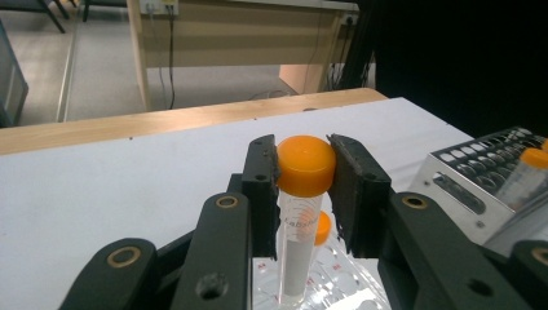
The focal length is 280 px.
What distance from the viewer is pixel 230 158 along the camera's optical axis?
0.40 metres

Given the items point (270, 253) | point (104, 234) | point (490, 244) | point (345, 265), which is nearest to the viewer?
point (270, 253)

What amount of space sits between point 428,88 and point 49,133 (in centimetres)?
136.4

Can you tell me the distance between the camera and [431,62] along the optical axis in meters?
1.23

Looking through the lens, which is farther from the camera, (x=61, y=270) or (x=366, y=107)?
(x=366, y=107)

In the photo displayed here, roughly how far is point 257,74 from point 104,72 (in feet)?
3.97

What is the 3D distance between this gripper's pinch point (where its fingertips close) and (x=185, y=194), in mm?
251

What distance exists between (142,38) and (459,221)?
149.8 centimetres

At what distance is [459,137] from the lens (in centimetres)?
55.0

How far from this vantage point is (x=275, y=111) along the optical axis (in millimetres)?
567

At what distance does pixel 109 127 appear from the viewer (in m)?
0.45

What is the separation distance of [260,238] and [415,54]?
1474 millimetres

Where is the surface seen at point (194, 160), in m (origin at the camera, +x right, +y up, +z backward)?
(-0.107, -0.008, -0.381)

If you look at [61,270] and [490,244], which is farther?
[490,244]

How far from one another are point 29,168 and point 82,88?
6.252ft

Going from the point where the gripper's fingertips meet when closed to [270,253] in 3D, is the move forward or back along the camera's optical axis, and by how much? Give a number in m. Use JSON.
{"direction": "back", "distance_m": 0.026}

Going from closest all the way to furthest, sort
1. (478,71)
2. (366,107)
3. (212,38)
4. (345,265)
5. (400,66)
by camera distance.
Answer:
1. (345,265)
2. (366,107)
3. (478,71)
4. (400,66)
5. (212,38)

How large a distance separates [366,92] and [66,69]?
2.29 meters

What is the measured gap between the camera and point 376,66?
1558 mm

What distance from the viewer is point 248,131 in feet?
1.51

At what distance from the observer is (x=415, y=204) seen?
7.4cm

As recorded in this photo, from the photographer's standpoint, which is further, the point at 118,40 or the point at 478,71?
the point at 118,40

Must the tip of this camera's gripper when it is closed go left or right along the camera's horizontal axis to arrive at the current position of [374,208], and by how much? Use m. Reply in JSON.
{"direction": "right", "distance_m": 0.019}

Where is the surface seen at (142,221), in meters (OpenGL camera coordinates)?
(-0.137, -0.069, -0.292)

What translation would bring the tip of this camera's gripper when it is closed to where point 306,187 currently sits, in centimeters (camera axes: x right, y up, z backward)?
(0.2, -1.0, 1.2)

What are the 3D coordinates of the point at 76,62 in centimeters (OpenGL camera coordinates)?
(-155.0, 73.0, -219.2)

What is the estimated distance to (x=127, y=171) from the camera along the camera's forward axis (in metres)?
0.35
